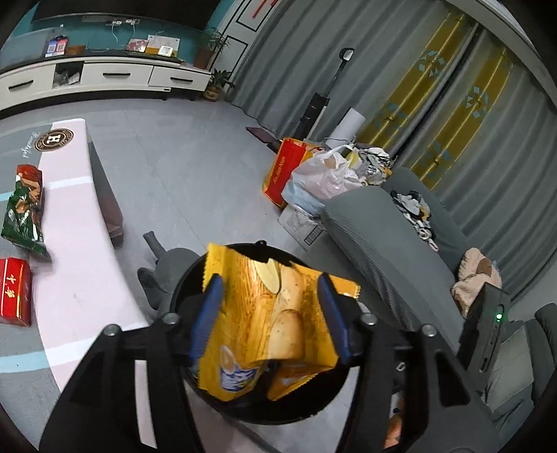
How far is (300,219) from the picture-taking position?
1.001 meters

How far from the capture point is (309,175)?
90.7 cm

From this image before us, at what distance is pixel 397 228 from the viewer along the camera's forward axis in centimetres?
73.6

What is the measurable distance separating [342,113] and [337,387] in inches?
76.12

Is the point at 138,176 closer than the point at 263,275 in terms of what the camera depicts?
No

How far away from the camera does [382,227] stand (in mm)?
664

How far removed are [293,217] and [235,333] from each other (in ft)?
3.031

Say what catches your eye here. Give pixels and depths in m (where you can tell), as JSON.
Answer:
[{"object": "green snack bag", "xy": [24, 209]}, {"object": "low pink-topped table", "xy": [80, 244]}, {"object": "TV cabinet", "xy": [104, 77]}, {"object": "crumpled yellow chip bag", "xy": [265, 314], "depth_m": 0.114}, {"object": "black round bin", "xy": [186, 279], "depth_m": 0.196}, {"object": "grey sofa", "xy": [383, 237], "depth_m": 0.612}]

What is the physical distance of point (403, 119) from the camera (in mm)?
1313

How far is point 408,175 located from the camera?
3.696ft

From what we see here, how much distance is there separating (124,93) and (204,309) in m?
1.985

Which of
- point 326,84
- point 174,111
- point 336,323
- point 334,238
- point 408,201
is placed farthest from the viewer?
point 326,84

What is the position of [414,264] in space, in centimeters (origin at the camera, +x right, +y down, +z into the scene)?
(48.9, 13.7, 59.6)

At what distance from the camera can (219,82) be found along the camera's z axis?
1.947 m

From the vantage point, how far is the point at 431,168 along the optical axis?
50.23 inches

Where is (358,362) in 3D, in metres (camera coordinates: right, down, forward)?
(0.033, 0.051, 0.062)

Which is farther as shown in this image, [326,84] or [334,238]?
[326,84]

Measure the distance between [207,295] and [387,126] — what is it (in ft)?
6.027
